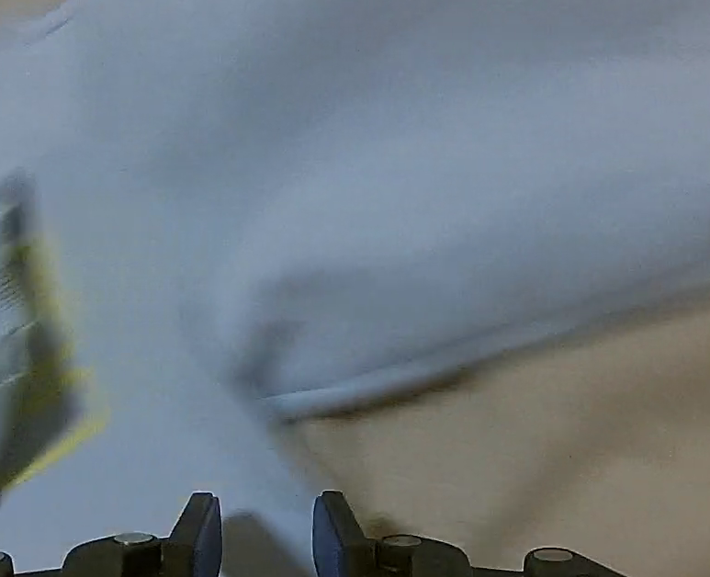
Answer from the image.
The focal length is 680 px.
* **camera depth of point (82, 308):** 200 mm
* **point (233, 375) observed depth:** 181 mm
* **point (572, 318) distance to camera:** 169 mm
